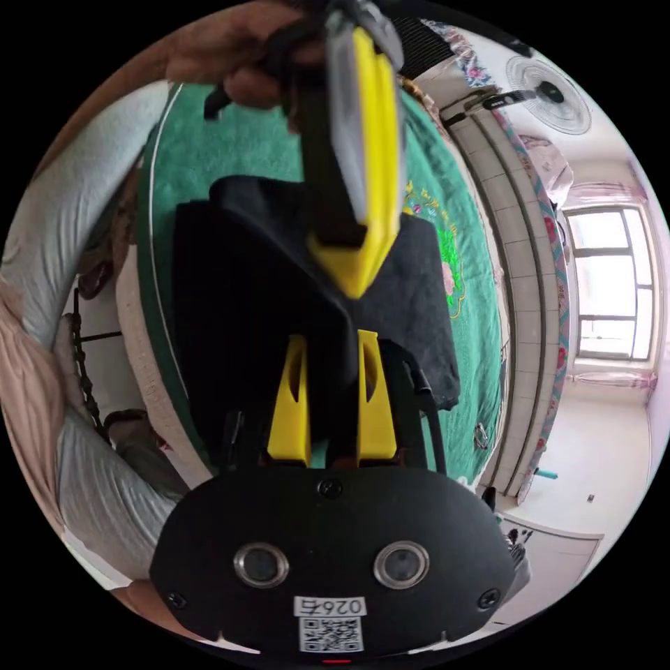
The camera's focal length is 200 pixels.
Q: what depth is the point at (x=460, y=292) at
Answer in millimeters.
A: 412 mm
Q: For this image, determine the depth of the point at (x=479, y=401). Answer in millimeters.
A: 530 mm
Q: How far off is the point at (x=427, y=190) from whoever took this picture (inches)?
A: 14.4 in
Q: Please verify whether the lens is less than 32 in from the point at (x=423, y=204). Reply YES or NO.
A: YES
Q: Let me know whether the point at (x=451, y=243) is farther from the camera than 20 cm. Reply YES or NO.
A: YES
